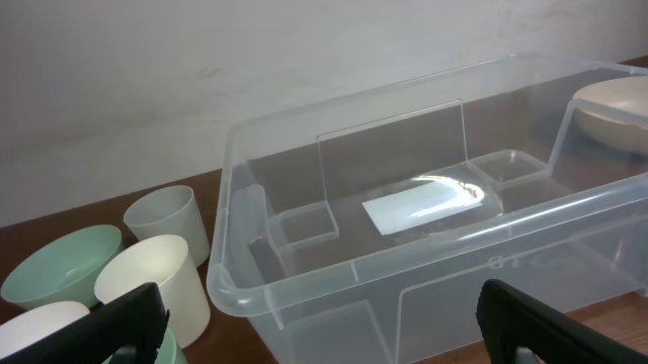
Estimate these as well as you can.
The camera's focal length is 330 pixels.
Input: In terms of distance from the camera, by what margin does the point at (88, 185) exceed the point at (256, 203)? In m, please. Round it. Answer in a sentence.
Output: Subtracting the depth of the point at (256, 203) from that of the point at (88, 185) gives 0.26 metres.
Input: How far is the point at (312, 106) from the point at (58, 315)? In m, please. Round it. Answer in a sentence.
Output: Between the point at (312, 106) and the point at (58, 315), the distance is 0.32 metres.
Input: Tell me the distance from the viewpoint to the point at (48, 228). In m, please. Round it. Answer in a sentence.
Output: From the viewpoint of this photo, the point at (48, 228) is 0.55 metres away.
Input: depth of the point at (58, 315)
In m, please. Round it. Answer in a sentence.
Output: From the lens, the point at (58, 315) is about 0.30 metres away.
Input: Tell me: the point at (528, 341) or the point at (455, 127), which is nearer the camera? Answer in a sentence.
Output: Looking at the point at (528, 341) and the point at (455, 127), what sits nearer the lens is the point at (528, 341).
Input: Guess how far the point at (312, 106) is from the lens. In m, please. Round it. Tell me briefly.
Output: The depth of the point at (312, 106) is 0.38 metres.
